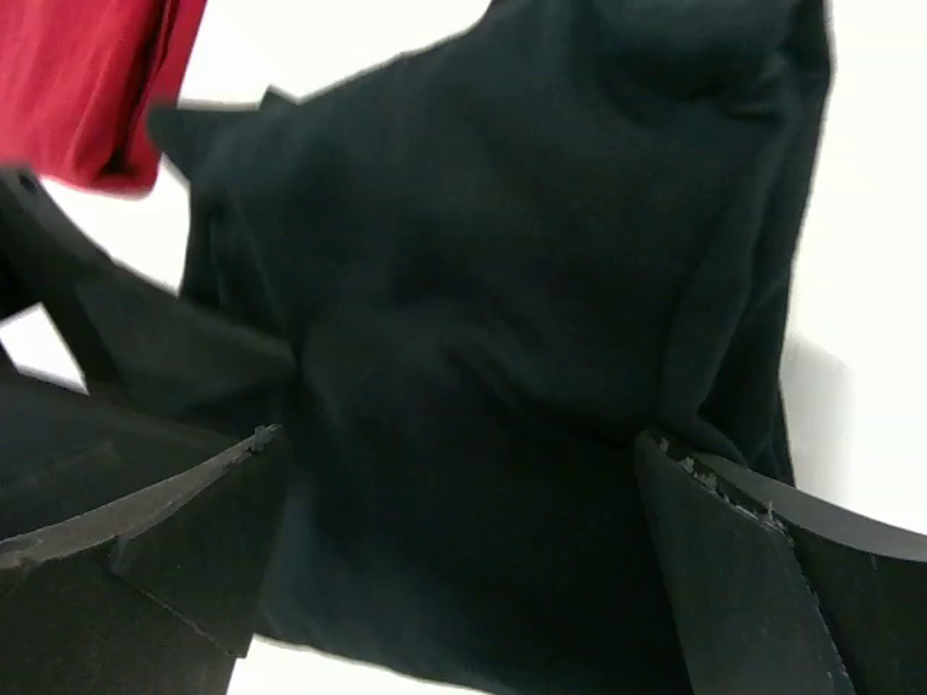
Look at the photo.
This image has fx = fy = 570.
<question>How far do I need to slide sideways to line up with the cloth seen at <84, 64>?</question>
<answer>left 202 mm</answer>
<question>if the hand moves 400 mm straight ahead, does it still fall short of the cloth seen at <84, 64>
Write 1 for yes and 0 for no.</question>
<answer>0</answer>
